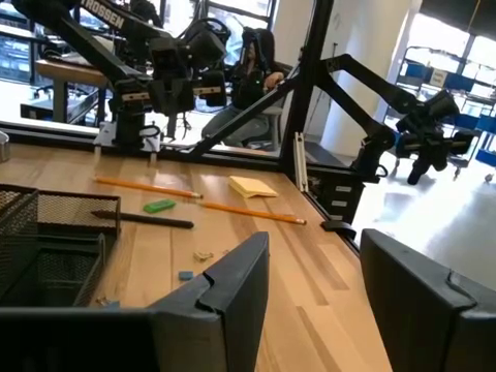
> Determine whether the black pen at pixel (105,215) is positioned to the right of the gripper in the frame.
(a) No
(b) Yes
a
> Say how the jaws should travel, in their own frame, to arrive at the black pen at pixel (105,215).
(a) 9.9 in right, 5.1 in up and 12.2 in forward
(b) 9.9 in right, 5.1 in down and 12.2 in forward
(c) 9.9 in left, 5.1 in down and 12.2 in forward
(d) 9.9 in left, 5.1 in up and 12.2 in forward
c
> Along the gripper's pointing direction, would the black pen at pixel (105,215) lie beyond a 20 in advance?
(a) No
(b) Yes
a
